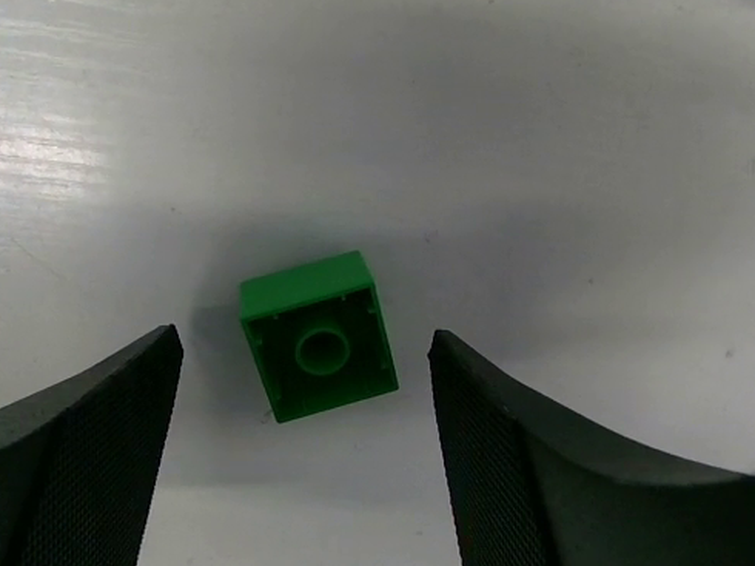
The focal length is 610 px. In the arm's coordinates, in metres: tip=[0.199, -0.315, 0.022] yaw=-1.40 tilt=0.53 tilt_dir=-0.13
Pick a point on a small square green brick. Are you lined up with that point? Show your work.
Small square green brick: pixel (316, 336)
Where the gripper would land: (302, 339)
Error right in the picture ≈ 0.003 m
Error up in the picture ≈ 0.004 m
Picture right, in the arm's axes = (cos(yaw), sin(yaw)) = (cos(-1.40), sin(-1.40)) = (0.170, -0.985)
Picture up, in the arm's axes = (-sin(yaw), cos(yaw)) = (0.985, 0.170)
Move = error right × picture right + error up × picture up = 0.003 × (0.170, -0.985) + 0.004 × (0.985, 0.170) = (0.004, -0.002) m
Target = tip + move = (0.199, -0.315) + (0.004, -0.002) = (0.203, -0.317) m
Length of the move = √(0.004² + (-0.002)²) = 0.004 m
Lined up (within 0.02 m)? 0.004 < 0.02, so yes
